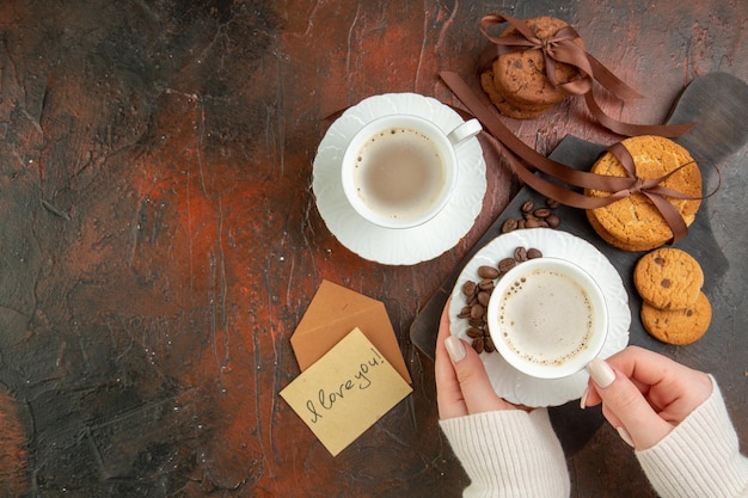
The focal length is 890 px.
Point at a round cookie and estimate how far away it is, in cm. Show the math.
Pixel: (637, 206)
Edge pixels: (617, 239), (678, 145)
Span in the image = √((678 - 617)² + (239 - 145)²) = 112 px
Actual span ≈ 8.9 cm
Depth = focal length × actual span / span in the image = 890 × 8.9 / 112 = 70.7 cm
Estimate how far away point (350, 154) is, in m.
0.684
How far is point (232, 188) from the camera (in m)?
0.752
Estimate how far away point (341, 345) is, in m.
0.744
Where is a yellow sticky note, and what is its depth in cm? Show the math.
Pixel: (345, 392)
Edge pixels: (306, 423), (386, 360)
Span in the image = √((386 - 306)² + (423 - 360)²) = 102 px
Actual span ≈ 8.5 cm
Depth = focal length × actual span / span in the image = 890 × 8.5 / 102 = 74.2 cm
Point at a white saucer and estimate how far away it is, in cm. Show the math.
Pixel: (559, 250)
Edge pixels: (528, 405), (559, 231)
Span in the image = √((559 - 528)² + (405 - 231)²) = 177 px
Actual span ≈ 13.8 cm
Depth = focal length × actual span / span in the image = 890 × 13.8 / 177 = 69.4 cm
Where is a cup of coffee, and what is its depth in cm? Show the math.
Pixel: (403, 168)
Edge pixels: (348, 201), (479, 123)
Span in the image = √((479 - 348)² + (201 - 123)²) = 152 px
Actual span ≈ 12.0 cm
Depth = focal length × actual span / span in the image = 890 × 12.0 / 152 = 70.3 cm
